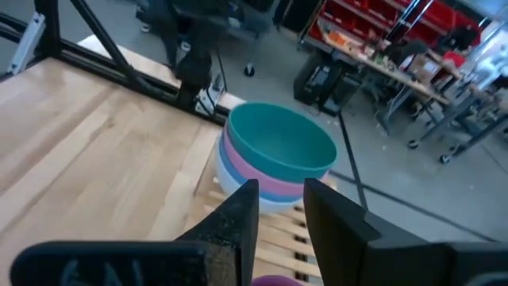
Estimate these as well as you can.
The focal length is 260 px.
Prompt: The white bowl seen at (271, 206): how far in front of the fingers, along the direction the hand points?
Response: Roughly 16.9 cm ahead of the tips.

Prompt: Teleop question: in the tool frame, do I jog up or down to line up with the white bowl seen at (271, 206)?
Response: Shift down.

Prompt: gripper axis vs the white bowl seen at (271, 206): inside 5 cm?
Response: no

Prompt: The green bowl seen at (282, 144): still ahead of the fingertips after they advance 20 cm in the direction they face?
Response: yes

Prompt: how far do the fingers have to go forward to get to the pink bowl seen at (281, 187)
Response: 16.6 cm along the approach axis.

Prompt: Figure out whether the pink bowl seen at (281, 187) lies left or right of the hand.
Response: Right!

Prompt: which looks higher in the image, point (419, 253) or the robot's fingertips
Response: In the image, the robot's fingertips appear higher than point (419, 253).

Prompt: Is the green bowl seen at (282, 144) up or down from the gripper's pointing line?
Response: You'd move down.

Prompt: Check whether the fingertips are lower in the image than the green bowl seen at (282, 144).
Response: Yes.

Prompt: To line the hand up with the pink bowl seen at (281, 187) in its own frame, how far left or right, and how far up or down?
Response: The gripper should go 2.0 cm right and 9.6 cm down.

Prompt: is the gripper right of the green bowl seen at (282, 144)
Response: no

